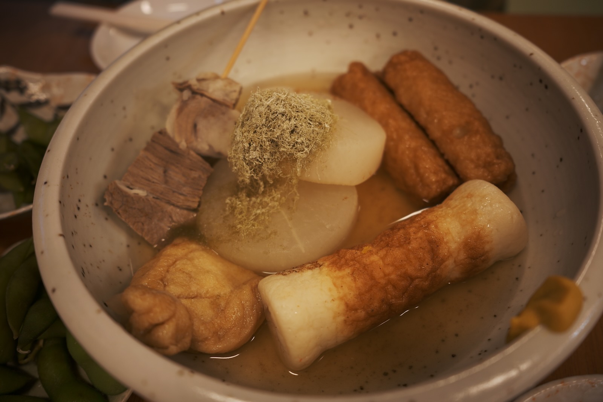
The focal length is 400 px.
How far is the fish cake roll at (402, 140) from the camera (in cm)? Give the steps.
Edge pixels: (346, 72), (442, 199)
True span ≈ 8.8 cm
Apparent span = sqrt((442 - 346)^2 + (199 - 72)^2) = 159 px
Depth = focal length * true span / apparent span = 400 * 8.8 / 159 = 22.1 cm
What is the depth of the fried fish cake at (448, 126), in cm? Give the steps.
Edge pixels: (395, 54), (501, 184)
True span ≈ 8.9 cm
Apparent span = sqrt((501 - 395)^2 + (184 - 54)^2) = 168 px
Depth = focal length * true span / apparent span = 400 * 8.9 / 168 = 21.2 cm
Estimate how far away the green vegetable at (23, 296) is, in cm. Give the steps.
Edge pixels: (34, 254), (14, 338)
True span ≈ 4.0 cm
Apparent span = sqrt((34 - 14)^2 + (338 - 254)^2) = 86 px
Depth = focal length * true span / apparent span = 400 * 4.0 / 86 = 18.6 cm
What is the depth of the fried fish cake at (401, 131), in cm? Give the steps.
Edge pixels: (344, 73), (442, 199)
True span ≈ 8.8 cm
Apparent span = sqrt((442 - 344)^2 + (199 - 73)^2) = 160 px
Depth = focal length * true span / apparent span = 400 * 8.8 / 160 = 22.0 cm
